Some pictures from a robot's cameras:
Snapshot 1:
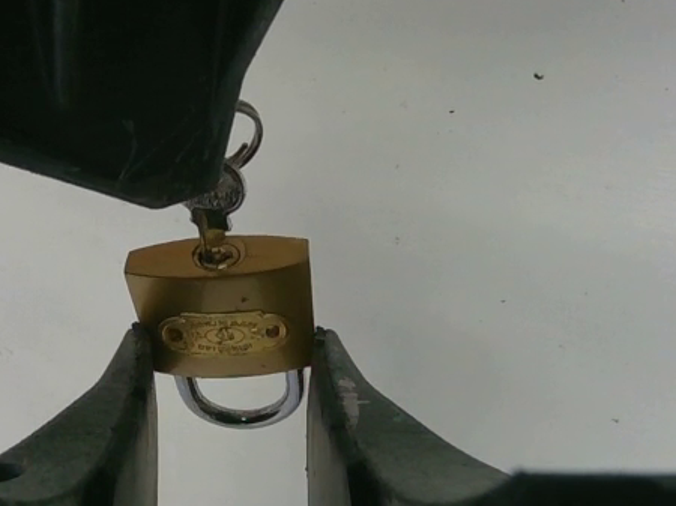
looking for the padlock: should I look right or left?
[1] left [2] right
1
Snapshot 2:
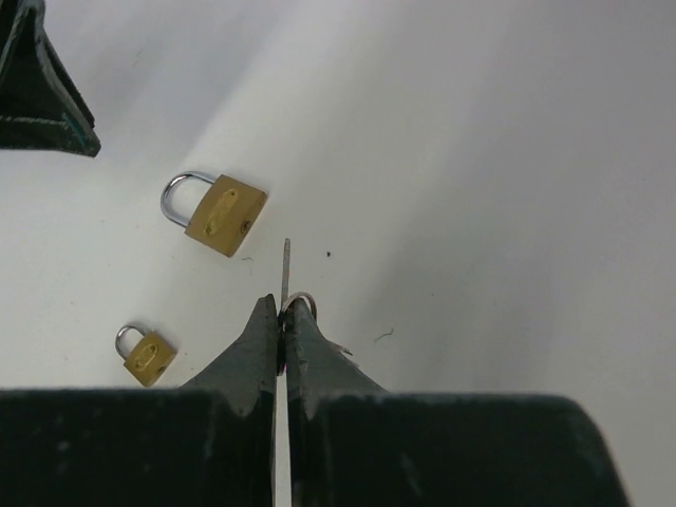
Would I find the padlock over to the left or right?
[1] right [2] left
2
